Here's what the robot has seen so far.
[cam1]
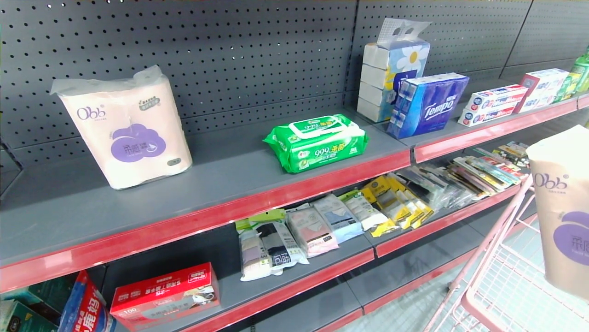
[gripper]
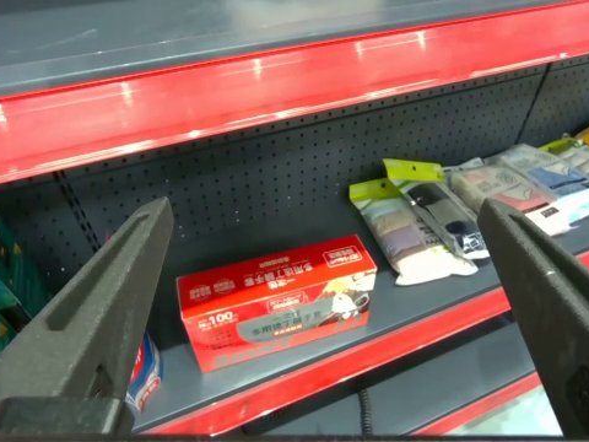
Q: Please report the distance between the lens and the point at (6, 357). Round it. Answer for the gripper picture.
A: about 7cm
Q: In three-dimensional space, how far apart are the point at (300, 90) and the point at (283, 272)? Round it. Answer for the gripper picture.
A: about 28cm
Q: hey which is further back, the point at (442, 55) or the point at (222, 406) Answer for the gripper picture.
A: the point at (222, 406)
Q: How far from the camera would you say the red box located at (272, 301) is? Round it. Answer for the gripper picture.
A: about 47cm
